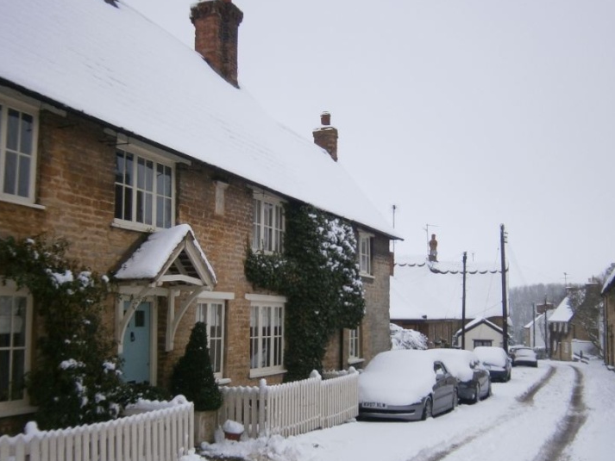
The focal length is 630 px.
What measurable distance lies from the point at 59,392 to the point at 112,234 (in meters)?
3.09

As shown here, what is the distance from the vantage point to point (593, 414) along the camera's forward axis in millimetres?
18318

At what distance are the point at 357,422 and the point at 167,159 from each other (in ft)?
25.5

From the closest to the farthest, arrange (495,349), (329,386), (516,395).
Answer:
(329,386)
(516,395)
(495,349)

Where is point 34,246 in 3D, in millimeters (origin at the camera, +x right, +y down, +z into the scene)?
(-3988, 239, 9037)

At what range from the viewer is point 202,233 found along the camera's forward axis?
44.5 ft

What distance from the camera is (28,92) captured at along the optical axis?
29.3 feet

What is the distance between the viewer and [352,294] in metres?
18.7

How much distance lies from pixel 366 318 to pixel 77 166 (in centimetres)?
1382

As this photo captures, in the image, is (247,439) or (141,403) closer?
(141,403)

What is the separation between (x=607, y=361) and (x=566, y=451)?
1548 inches

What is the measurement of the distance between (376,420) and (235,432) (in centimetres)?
516

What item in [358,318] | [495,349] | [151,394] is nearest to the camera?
[151,394]

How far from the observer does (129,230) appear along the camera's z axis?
11.5 metres

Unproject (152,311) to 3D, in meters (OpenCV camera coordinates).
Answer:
(-3.05, 1.59, 12.24)

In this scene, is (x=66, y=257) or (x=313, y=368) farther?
(x=313, y=368)

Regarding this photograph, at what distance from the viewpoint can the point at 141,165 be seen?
12.0 meters

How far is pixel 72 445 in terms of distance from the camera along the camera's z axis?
753 centimetres

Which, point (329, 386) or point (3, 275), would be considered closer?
point (3, 275)

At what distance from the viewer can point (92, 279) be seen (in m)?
9.95

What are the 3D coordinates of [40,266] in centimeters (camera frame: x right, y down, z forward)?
(-392, 53, 908)

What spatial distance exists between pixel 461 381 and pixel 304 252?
6896 mm

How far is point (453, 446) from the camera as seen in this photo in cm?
1233
